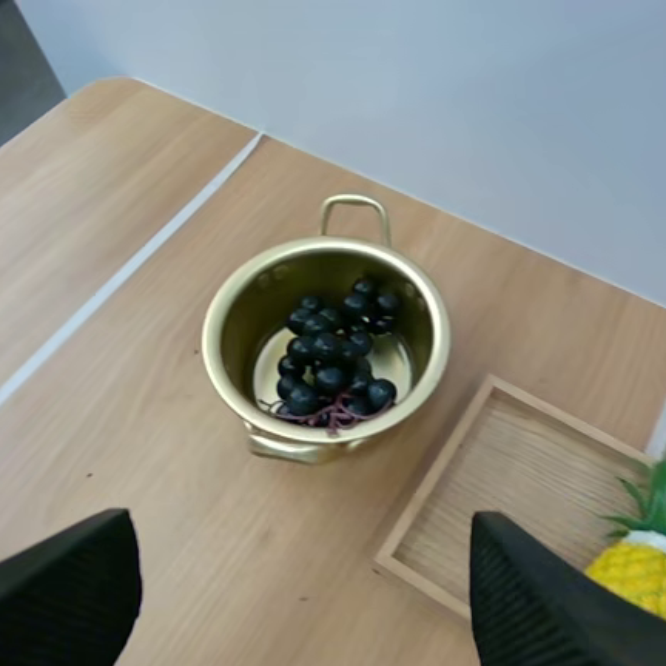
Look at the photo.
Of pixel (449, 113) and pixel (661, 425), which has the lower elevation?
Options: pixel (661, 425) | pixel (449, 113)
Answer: pixel (661, 425)
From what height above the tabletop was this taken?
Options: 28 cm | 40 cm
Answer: 40 cm
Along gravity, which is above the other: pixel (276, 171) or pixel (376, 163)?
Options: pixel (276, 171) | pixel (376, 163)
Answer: pixel (376, 163)
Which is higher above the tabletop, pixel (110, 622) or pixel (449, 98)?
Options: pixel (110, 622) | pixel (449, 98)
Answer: pixel (110, 622)
